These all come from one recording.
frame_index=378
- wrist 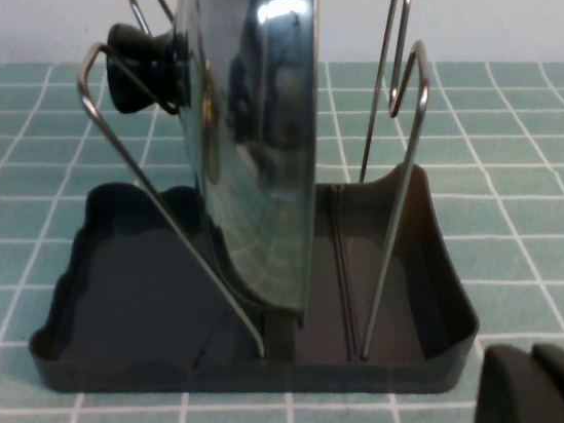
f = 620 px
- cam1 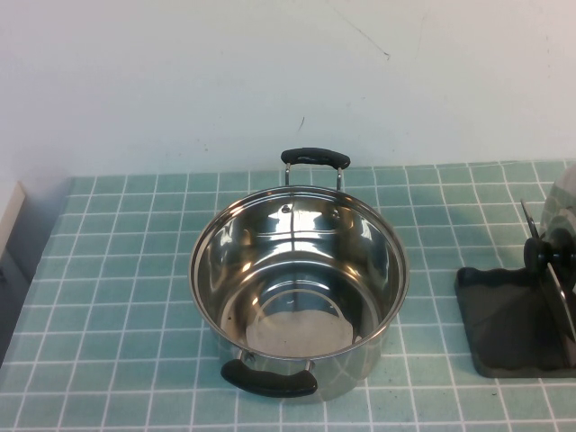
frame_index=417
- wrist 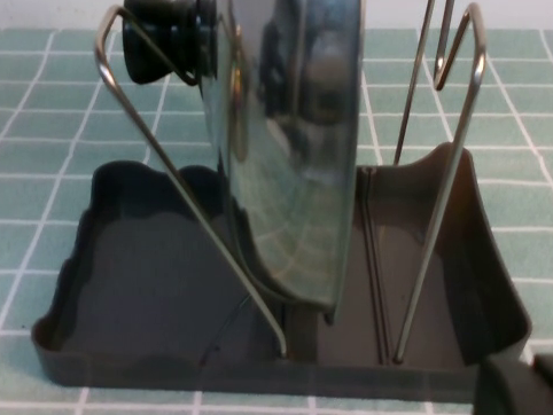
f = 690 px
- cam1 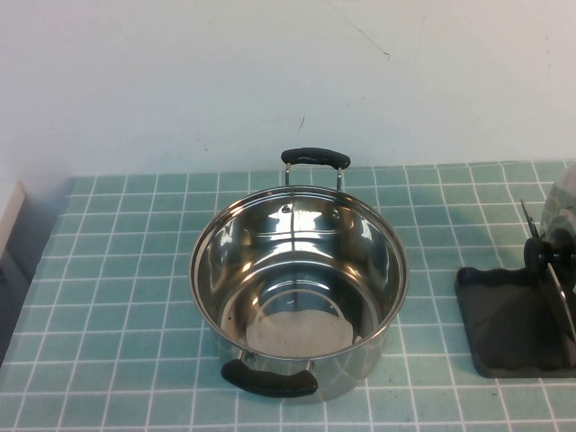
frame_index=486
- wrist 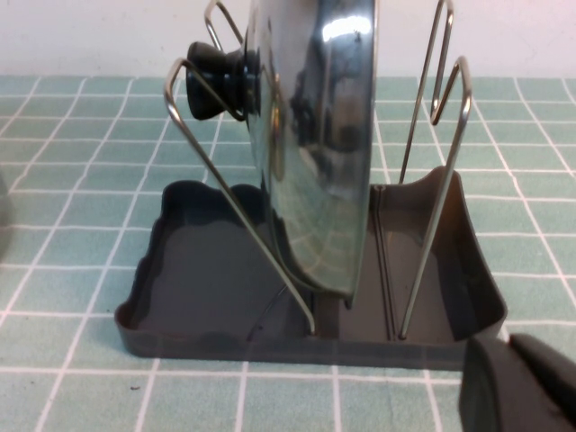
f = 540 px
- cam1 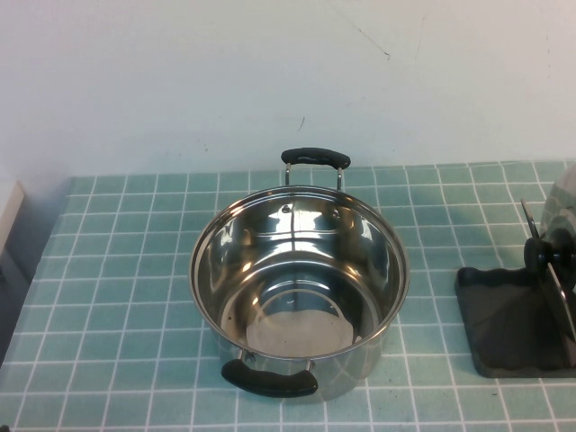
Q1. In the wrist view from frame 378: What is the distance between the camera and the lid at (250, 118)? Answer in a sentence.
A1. Along the camera's viewing axis, the lid at (250, 118) is 190 mm out.

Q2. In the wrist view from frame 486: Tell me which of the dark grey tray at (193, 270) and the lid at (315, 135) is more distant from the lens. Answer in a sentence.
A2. Between the dark grey tray at (193, 270) and the lid at (315, 135), the more distant from the lens is the dark grey tray.

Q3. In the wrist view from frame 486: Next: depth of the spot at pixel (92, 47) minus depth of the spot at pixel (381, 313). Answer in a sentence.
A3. Compared with the spot at pixel (381, 313), the spot at pixel (92, 47) is farther from the lens by 242 mm.

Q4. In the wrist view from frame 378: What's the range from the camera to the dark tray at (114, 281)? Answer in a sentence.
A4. Judging by eye, the dark tray at (114, 281) is 362 mm from the camera.

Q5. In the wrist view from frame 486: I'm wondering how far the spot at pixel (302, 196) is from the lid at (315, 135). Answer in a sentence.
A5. The direct distance between the lid at (315, 135) and the spot at pixel (302, 196) works out to 28 mm.

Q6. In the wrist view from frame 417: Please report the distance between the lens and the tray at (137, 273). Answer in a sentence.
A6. The picture puts the tray at (137, 273) at a depth of 365 mm.

